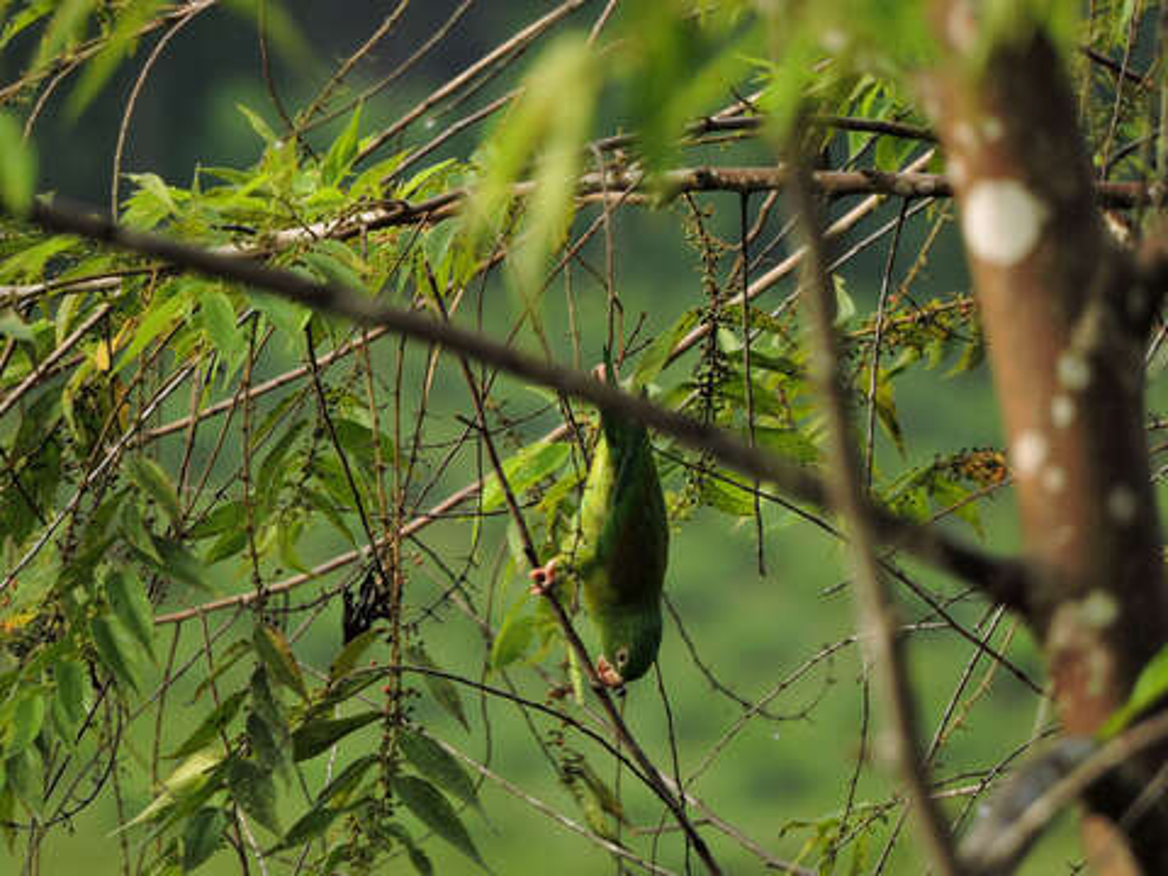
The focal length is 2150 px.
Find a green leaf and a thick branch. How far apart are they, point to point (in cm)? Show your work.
Green leaf: pixel (436, 813), depth ≈ 144.5 cm
Thick branch: pixel (548, 375), depth ≈ 94.1 cm
Offset across the image ≈ 29.2 cm
Depth offset = 144.5 - 94.1 = 50.4 cm
Total distance = √(offset across the image² + depth offset²) = √(29.2² + 50.4²) = 58.2 cm
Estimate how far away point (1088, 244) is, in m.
1.003
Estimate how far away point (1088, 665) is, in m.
1.000
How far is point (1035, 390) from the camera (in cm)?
100.2
